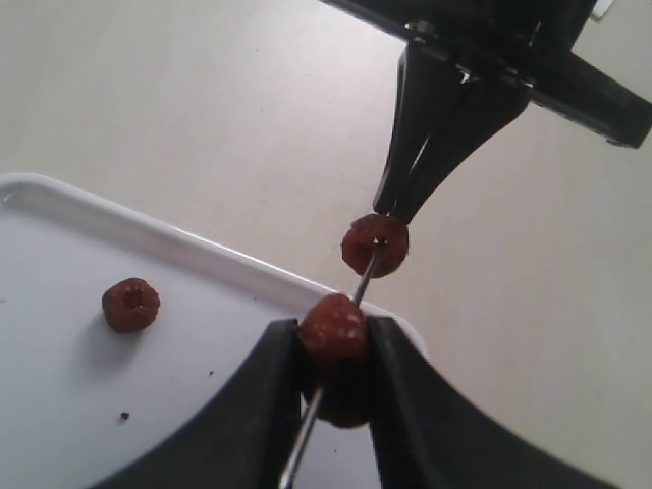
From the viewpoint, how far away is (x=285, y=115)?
0.349m

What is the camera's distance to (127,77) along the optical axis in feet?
1.046

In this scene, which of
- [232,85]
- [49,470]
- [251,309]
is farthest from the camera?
[232,85]

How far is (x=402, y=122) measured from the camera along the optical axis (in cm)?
16.2

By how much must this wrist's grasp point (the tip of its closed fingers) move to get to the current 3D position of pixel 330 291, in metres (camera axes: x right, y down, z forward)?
(0.002, 0.010, 0.175)

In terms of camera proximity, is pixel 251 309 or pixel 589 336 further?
pixel 589 336

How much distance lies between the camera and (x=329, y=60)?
0.386 metres

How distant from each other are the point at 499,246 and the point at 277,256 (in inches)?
6.61

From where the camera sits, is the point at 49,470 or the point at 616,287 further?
the point at 616,287

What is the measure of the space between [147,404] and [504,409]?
208mm

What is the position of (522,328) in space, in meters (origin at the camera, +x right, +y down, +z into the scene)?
(0.133, 0.072, 0.340)

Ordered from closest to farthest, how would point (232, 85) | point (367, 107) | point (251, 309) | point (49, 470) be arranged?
point (49, 470)
point (251, 309)
point (232, 85)
point (367, 107)

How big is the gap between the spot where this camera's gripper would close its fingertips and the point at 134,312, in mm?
150

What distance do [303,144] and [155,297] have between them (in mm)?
149

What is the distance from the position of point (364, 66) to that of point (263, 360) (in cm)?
33.8

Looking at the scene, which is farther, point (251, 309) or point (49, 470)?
point (251, 309)

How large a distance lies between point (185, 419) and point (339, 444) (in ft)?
0.264

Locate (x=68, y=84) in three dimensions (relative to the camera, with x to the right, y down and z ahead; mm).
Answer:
(-153, -82, 303)

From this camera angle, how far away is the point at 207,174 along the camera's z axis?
308mm

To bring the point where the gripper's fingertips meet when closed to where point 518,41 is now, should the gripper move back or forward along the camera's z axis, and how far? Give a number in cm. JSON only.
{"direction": "forward", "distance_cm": 3.1}

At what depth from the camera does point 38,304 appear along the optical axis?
0.242m

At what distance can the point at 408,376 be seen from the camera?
0.087 m

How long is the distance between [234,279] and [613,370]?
0.270 metres

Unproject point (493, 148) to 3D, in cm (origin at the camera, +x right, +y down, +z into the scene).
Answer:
(13.7, -5.9, 40.6)

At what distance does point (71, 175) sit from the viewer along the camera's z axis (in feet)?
0.915

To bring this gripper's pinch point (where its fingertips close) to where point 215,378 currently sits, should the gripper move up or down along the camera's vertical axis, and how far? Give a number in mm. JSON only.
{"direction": "down", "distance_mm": 48}

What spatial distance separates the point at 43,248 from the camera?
0.254 meters
